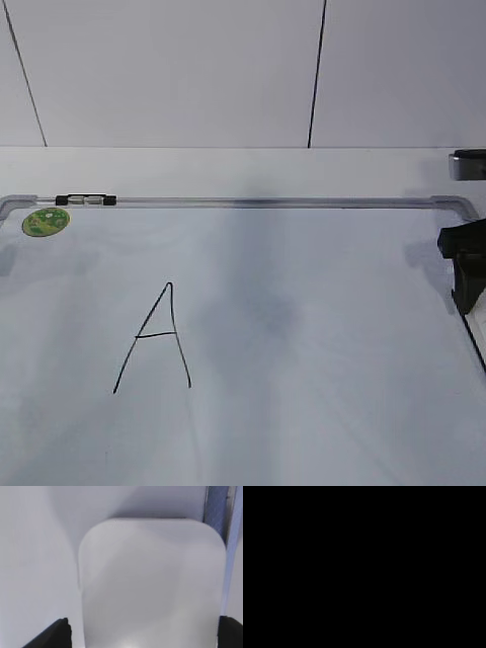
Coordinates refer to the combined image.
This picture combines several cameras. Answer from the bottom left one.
Find: distance between gripper tips and the eraser seen at <150, 579>. Give it in inches. No need to be exact. Don't use digits.
One inch.

